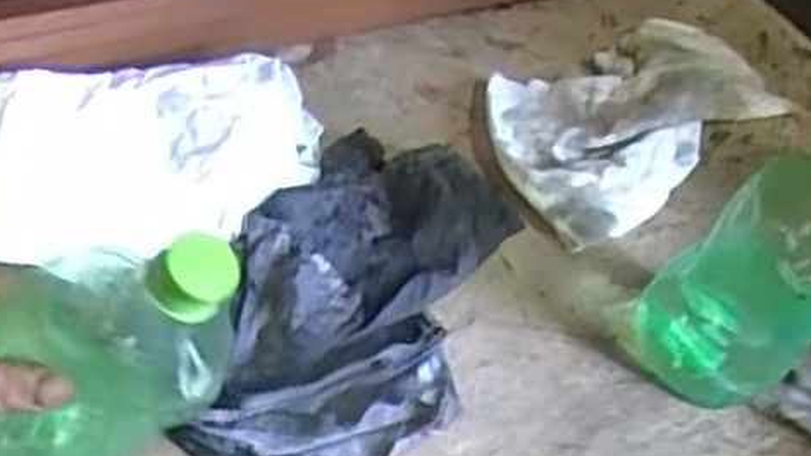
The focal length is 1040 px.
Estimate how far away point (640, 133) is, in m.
0.731
